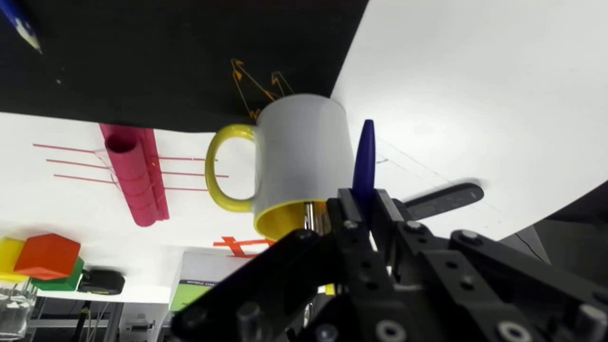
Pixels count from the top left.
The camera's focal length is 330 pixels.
the pink roll at (136,190) observed depth (cm) = 32
farther from viewpoint the red cube at (50,257) vs the black mat at (180,57) = red cube
the black mat at (180,57) distance from the dark blue pen at (364,154) (cm) = 15
depth reading for the dark blue pen at (364,154) (cm) = 16
estimated depth of pixel (581,191) (cm) = 42
closest between the white mug at (306,147) and pixel (500,139) = white mug at (306,147)
pixel (272,205) distance from lens (cm) = 22
pixel (56,72) depth from viewpoint (cm) = 23
